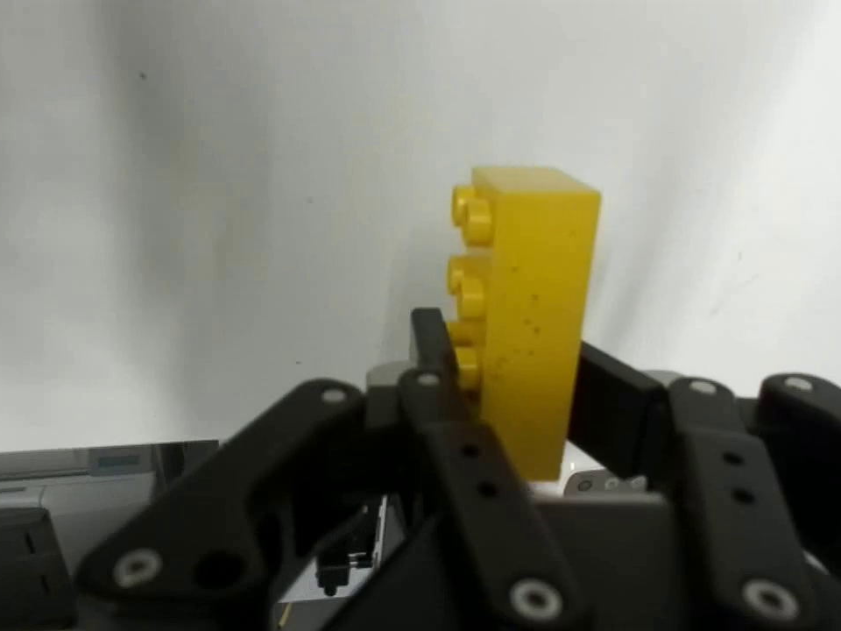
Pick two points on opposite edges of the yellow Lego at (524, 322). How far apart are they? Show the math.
True span ~ 2.5 cm
Endpoints: (457, 313), (582, 331)
Span in the image = sqrt((582 - 457)**2 + (331 - 313)**2) = 126 px
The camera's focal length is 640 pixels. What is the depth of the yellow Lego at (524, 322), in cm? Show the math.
Depth = focal length * true span / span in the image = 640 * 2.5 / 126 = 12.7 cm
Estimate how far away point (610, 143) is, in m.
0.215
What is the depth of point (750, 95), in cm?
21.3
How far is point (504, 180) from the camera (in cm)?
12.8
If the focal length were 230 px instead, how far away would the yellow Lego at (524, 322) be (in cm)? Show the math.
Depth = focal length * true span / span in the image = 230 * 2.5 / 126 = 4.6 cm
